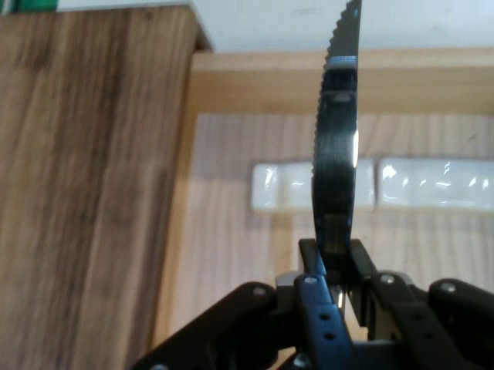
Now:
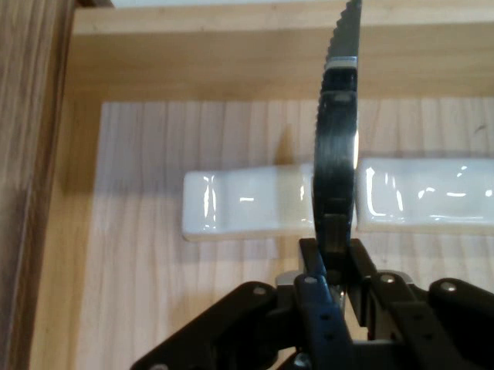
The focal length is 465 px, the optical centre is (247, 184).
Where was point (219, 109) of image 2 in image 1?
[281, 120]
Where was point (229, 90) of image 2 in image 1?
[288, 107]
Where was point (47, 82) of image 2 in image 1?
[179, 103]
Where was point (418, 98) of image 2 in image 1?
[427, 115]
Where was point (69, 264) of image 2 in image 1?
[172, 226]
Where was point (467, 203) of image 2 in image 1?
[459, 191]
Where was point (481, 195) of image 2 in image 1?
[467, 186]
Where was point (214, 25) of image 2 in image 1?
[283, 66]
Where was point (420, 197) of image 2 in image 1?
[423, 187]
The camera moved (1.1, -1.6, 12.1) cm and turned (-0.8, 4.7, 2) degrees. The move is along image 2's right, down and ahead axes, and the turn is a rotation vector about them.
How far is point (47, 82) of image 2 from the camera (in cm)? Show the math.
In image 1: (179, 103)
Lens distortion: small
Corrected for the turn = (179, 103) rotated by (0.8, -4.7, -2) degrees = (136, 98)
Shift in x = 136 − 47 = 89 px
Pixels from centre = 136 − 247 = -111 px
Depth = (focal length × move right − pixels from centre × move ahead) / shift = (465 × 1.1 − (-111) × 12.1) / 89 = (511.5 − (-1343.1)) / 89 = 1854.6 / 89 = 20.8 cm
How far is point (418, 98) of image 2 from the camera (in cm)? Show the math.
In image 1: (427, 115)
Lens distortion: small
Corrected for the turn = (427, 115) rotated by (0.8, -4.7, -2) degrees = (382, 105)
Shift in x = 382 − 418 = -36 px
Pixels from centre = 382 − 247 = 135 px
Depth = (focal length × move right − pixels from centre × move ahead) / shift = (465 × 1.1 − 135 × 12.1) / (-36) = (511.5 − 1633.5) / (-36) = -1122 / (-36) = 31.2 cm
